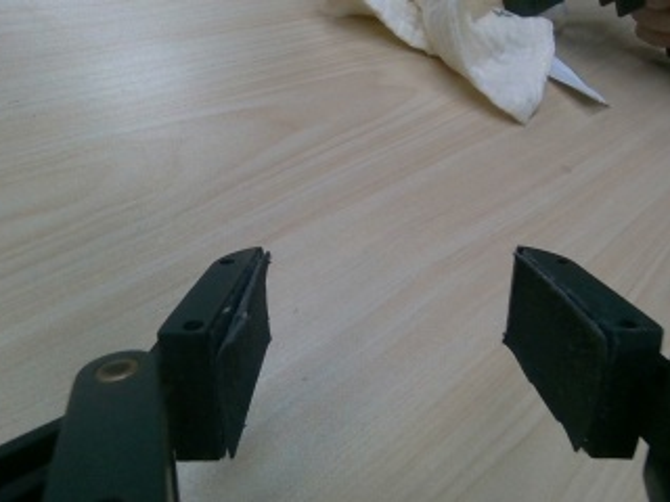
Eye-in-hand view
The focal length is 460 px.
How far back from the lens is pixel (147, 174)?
About 18.4 cm from the camera.
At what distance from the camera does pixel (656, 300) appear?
I'd say 20.5 cm.
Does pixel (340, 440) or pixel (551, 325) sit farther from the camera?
Pixel (340, 440), it's more distant.
